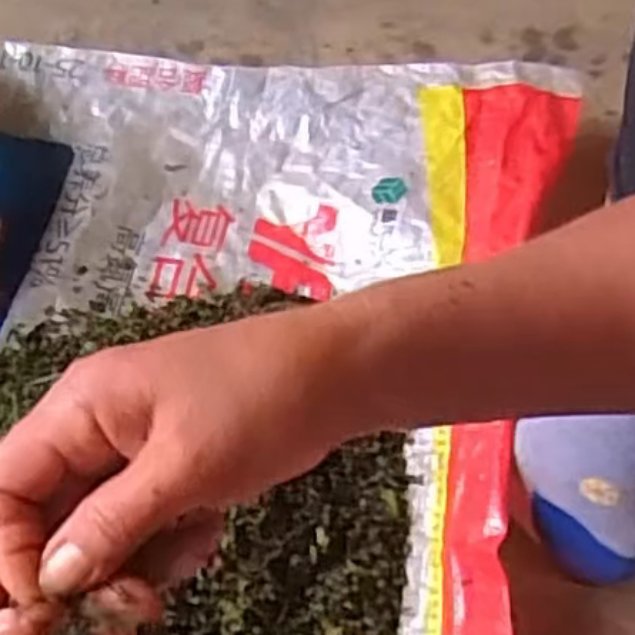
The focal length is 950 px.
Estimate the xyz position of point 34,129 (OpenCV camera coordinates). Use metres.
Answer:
(-0.279, -0.186, 0.903)

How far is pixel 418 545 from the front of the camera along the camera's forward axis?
2.265ft

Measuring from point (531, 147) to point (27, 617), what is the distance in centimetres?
65.5

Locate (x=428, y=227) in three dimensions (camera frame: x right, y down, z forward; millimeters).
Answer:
(85, -73, 794)

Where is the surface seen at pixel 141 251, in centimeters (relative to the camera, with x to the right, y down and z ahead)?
(-15.6, -5.8, 82.6)

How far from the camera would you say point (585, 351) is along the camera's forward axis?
35.5 cm

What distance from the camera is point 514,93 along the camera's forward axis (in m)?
0.871

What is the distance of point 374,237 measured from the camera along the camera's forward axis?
2.678ft

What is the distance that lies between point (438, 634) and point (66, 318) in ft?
1.232

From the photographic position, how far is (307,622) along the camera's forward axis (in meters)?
0.648

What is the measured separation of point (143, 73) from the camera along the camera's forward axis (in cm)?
92.7

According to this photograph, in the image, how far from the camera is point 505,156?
824 millimetres

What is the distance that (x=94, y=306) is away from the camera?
792mm

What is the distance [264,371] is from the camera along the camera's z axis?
292 millimetres

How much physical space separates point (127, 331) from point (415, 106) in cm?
33.8

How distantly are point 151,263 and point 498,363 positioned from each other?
0.522m

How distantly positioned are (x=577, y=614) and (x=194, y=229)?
0.428 m

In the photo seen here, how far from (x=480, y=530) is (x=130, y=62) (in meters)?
0.562
